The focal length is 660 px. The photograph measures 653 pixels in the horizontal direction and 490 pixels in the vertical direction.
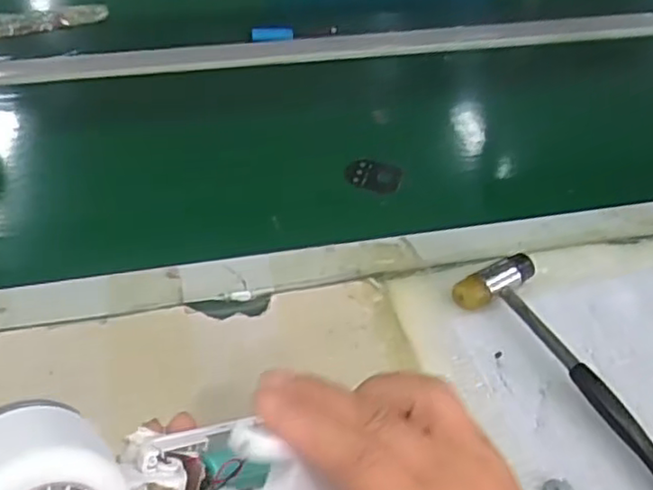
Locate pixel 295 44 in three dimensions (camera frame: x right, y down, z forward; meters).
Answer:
(-0.036, -0.235, 0.774)

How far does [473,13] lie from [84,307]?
82.0 centimetres

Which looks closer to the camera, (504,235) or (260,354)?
(260,354)

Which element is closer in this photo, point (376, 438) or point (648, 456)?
point (376, 438)

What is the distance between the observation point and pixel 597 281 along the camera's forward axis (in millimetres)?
504

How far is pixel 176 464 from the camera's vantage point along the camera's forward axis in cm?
26.7

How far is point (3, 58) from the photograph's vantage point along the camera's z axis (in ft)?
2.606

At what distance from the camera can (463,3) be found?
1.035 m

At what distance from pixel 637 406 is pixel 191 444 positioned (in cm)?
30.5

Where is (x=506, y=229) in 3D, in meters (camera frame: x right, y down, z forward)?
(0.152, -0.013, 0.557)

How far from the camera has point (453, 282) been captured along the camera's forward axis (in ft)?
1.630

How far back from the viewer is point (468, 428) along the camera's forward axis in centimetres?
25.7

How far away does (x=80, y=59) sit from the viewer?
2.583 ft

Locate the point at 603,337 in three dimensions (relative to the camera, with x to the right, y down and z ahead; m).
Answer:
(0.197, 0.066, 0.471)

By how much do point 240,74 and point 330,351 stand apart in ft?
1.464

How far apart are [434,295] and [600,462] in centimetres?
15.6

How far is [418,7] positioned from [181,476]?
0.926 m

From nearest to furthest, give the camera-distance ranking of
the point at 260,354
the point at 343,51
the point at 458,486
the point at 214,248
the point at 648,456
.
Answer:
1. the point at 458,486
2. the point at 648,456
3. the point at 260,354
4. the point at 343,51
5. the point at 214,248

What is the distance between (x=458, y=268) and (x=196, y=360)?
207 millimetres

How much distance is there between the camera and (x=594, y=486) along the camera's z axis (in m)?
0.392

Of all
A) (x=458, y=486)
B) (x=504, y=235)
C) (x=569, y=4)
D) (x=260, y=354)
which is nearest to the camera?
(x=458, y=486)

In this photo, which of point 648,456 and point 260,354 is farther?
point 260,354

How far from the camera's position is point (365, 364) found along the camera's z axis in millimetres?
458
